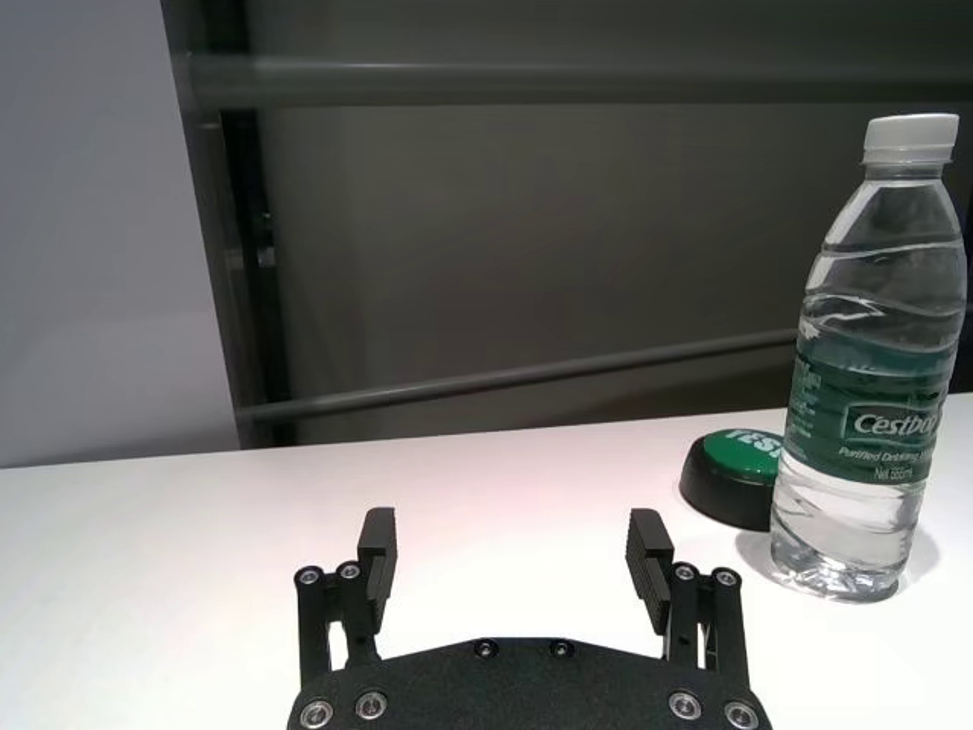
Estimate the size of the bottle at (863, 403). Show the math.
True size ≈ 22.2 cm
Edges: (825, 597), (921, 114)
Size in the image = sqrt((921 - 825)^2 + (597 - 114)^2) = 492 px
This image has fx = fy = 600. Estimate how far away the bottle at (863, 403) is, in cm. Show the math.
Distance = focal length * true size / size in the image = 600 * 22.2 / 492 = 27.1 cm
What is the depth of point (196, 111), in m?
0.51
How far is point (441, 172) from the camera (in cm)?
81.0
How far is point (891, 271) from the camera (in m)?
0.24
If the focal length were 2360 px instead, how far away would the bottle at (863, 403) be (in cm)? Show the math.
Distance = focal length * true size / size in the image = 2360 * 22.2 / 492 = 106.5 cm
